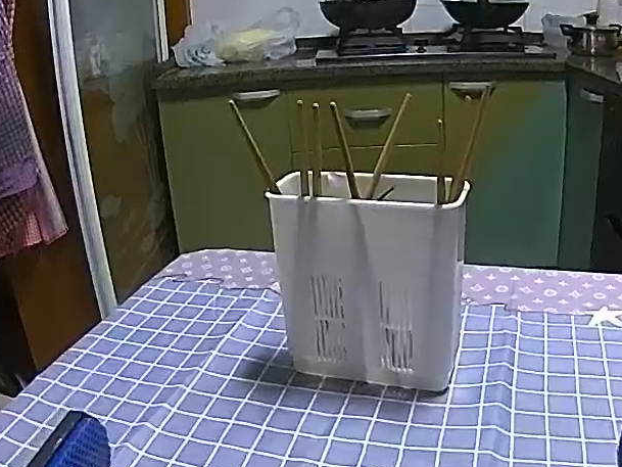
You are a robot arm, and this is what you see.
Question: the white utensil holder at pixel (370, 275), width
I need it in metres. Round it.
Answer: 0.14 metres

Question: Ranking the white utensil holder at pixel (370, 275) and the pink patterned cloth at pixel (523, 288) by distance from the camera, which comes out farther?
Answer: the pink patterned cloth

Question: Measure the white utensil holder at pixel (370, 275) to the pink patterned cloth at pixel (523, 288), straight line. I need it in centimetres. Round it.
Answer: 24 centimetres

